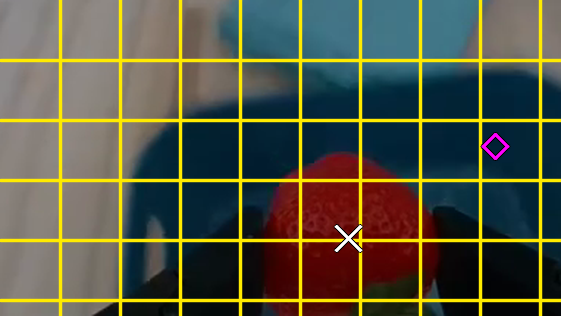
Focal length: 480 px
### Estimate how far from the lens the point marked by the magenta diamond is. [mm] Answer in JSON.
{"answer_mm": 198}

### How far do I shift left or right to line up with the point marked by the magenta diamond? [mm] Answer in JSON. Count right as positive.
{"right_mm": 68}

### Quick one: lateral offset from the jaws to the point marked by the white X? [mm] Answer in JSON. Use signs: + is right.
{"right_mm": -2}

